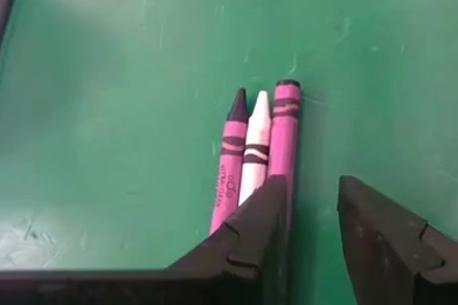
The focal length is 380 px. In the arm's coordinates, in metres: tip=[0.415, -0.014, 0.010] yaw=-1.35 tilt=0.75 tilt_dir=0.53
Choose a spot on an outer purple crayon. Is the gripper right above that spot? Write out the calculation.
Outer purple crayon: pixel (284, 151)
Going straight down, the gripper lands at: (321, 199)
Error right in the picture ~ -0.011 m
Error up in the picture ~ 0.015 m
Picture right, in the arm's axes = (cos(yaw), sin(yaw)) = (cos(-1.35), sin(-1.35)) = (0.219, -0.976)
Picture up, in the arm's axes = (-sin(yaw), cos(yaw)) = (0.976, 0.219)
Move = error right * picture right + error up * picture up = -0.011 * (0.219, -0.976) + 0.015 * (0.976, 0.219) = (0.012, 0.014) m
New position = tip + move = (0.415, -0.014) + (0.012, 0.014) = (0.427, 0.000) m
Distance to move = sqrt(0.012**2 + 0.014**2) = 0.018 m
Lined up (within 0.02 m)? 0.018 < 0.02, so yes
